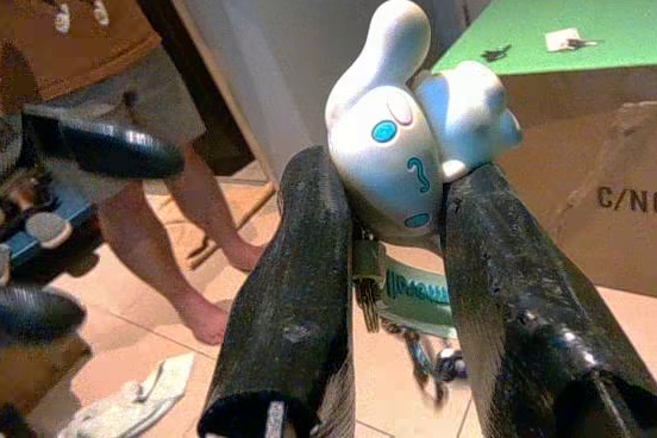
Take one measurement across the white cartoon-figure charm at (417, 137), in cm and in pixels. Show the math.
Actual size ~ 3.0 cm
Endpoints: (345, 72), (460, 176)
Size in the image = sqrt((460 - 345)**2 + (176 - 72)**2) = 155 px
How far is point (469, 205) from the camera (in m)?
0.079
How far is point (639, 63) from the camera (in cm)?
63.7
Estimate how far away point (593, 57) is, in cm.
69.1
